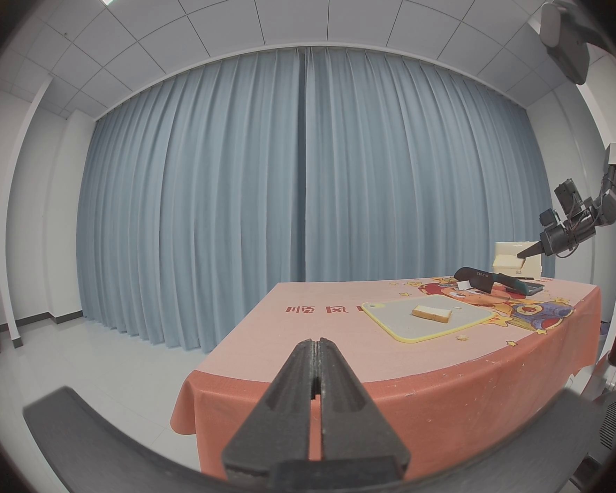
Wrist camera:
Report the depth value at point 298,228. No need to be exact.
4 feet
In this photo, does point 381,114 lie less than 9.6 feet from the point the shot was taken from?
Yep
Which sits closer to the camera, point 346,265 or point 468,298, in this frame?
Point 468,298
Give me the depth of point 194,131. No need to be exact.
4 feet
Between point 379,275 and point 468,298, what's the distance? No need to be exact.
3 feet
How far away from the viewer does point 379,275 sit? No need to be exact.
4 feet
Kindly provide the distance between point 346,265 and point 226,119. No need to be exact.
5 feet
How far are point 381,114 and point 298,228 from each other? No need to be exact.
4 feet
